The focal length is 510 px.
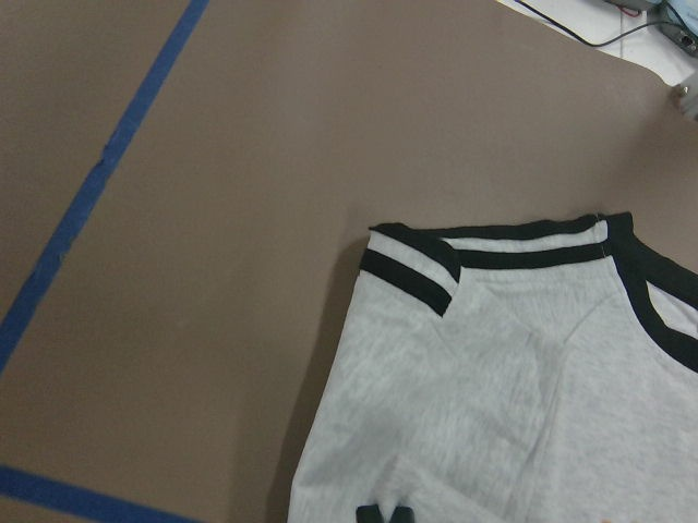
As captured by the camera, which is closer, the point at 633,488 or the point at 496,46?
the point at 633,488

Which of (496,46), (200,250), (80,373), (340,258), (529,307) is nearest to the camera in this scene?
(80,373)

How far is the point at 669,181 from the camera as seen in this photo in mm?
388

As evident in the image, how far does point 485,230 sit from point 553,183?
0.239 feet

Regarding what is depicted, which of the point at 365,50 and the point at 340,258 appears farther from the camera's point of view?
the point at 365,50

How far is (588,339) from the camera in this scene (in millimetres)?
312

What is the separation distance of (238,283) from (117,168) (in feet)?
0.287

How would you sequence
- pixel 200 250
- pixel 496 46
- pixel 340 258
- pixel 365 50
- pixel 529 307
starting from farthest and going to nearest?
pixel 496 46 > pixel 365 50 > pixel 529 307 > pixel 340 258 > pixel 200 250

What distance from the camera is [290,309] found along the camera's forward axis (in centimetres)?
26.4

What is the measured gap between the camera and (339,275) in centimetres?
27.9

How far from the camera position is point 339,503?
0.228m

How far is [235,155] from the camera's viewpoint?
0.286 m

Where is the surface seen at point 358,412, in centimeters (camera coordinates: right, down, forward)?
(0.4, 7.0, 24.1)

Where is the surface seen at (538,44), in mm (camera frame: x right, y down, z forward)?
(149, -174, 400)

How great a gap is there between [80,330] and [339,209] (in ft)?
0.481

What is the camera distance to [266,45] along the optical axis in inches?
12.60

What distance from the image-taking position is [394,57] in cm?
34.9

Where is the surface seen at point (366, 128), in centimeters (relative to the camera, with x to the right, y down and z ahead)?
(1.1, -8.6, 32.1)

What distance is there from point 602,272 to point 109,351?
0.971 ft

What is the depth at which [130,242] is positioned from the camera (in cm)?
25.2

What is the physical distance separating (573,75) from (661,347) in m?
0.216

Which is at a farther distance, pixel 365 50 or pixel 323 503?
pixel 365 50

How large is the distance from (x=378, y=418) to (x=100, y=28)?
0.873 feet
